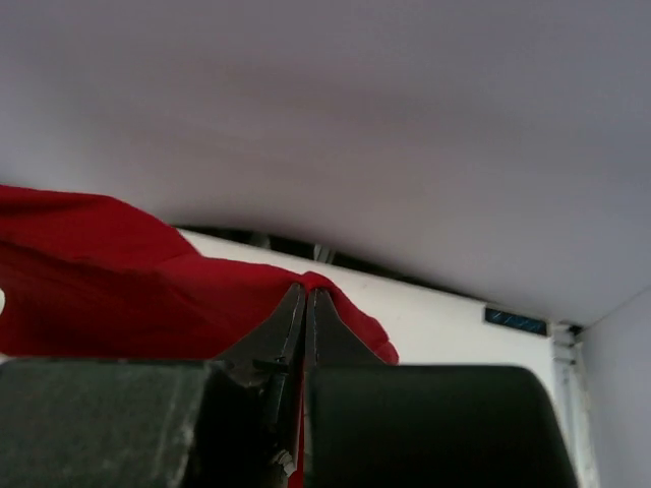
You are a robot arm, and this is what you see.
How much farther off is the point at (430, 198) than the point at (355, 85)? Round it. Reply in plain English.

The extra depth of the point at (430, 198) over the point at (355, 85) is 4 inches.

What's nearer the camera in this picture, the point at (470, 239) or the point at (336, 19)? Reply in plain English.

Depth-wise, of the point at (470, 239) and the point at (336, 19), the nearer is the point at (336, 19).

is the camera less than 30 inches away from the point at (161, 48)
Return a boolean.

true

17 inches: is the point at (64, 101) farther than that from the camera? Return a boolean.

true

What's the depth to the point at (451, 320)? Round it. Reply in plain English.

The point at (451, 320) sits 27 inches from the camera.

